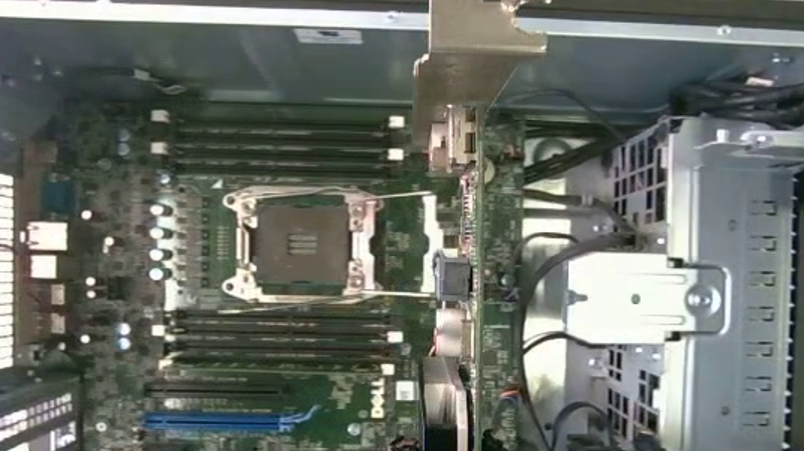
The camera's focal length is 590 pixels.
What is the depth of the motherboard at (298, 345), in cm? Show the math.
True span ~ 29.8 cm
Edge pixels: (44, 345), (512, 345)
Span in pixels = 512 - 44 = 468 px
Distance = focal length * true span / span in pixels = 590 * 29.8 / 468 = 37.6 cm
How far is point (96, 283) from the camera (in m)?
0.38
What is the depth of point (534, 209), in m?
0.40
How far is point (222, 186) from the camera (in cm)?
38.1
